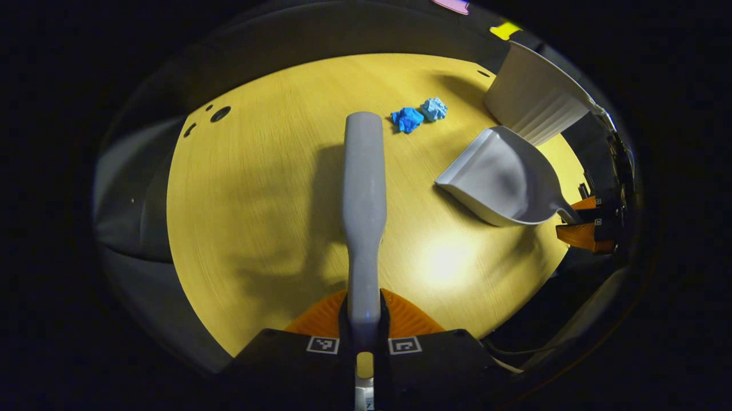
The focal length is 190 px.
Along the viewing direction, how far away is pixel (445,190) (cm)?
It's 22.1 centimetres away.
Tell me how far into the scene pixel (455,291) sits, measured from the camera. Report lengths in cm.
18.5 centimetres or so.
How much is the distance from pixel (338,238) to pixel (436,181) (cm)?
About 14.5 centimetres.
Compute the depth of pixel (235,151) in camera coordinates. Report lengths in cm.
Roughly 21.8 centimetres from the viewpoint.
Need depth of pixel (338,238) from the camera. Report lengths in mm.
Roughly 196 millimetres.
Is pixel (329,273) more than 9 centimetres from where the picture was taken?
Yes
